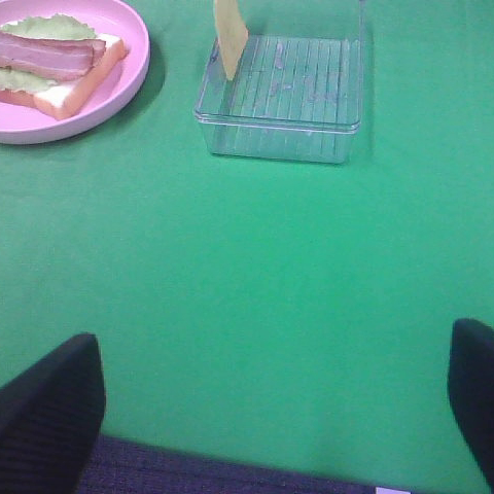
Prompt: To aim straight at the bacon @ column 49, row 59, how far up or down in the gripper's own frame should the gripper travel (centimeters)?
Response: 4.7cm up

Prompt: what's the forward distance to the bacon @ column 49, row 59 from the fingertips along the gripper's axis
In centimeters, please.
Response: 40.4cm

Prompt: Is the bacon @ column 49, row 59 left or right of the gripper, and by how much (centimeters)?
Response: 19.3cm left

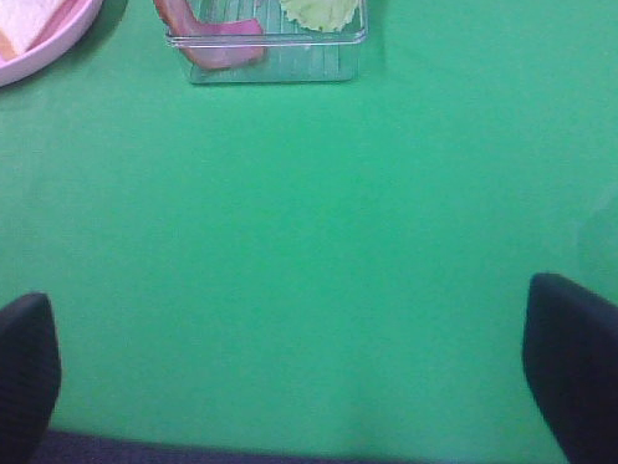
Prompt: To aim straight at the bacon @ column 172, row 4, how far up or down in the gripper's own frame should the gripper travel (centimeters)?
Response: 2.6cm up

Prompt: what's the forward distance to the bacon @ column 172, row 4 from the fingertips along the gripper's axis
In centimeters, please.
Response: 31.5cm

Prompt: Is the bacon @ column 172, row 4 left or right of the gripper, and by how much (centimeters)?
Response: 6.4cm left

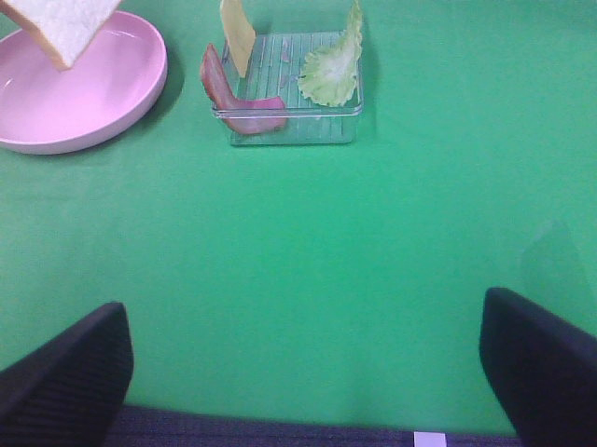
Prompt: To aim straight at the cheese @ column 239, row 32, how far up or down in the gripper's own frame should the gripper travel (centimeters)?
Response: 6.8cm up

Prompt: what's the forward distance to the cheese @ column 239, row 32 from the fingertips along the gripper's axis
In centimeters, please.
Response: 42.3cm

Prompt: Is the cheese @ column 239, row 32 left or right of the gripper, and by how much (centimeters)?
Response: 5.3cm left

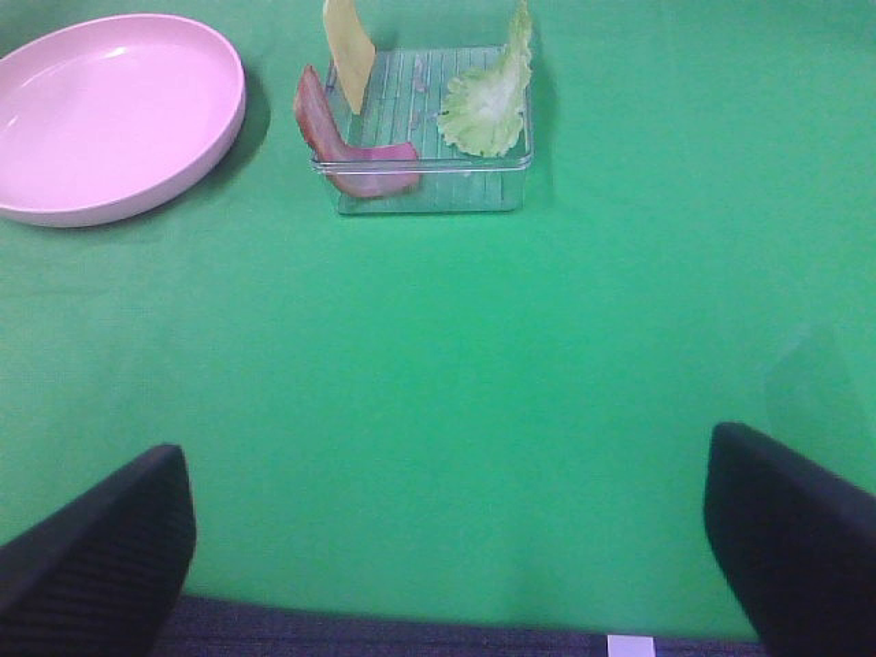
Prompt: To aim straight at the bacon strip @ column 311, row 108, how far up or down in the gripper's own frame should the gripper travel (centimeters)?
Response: 3.6cm up

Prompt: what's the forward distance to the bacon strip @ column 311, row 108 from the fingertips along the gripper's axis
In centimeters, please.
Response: 31.0cm

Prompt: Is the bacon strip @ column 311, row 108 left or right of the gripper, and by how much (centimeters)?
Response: 6.7cm left

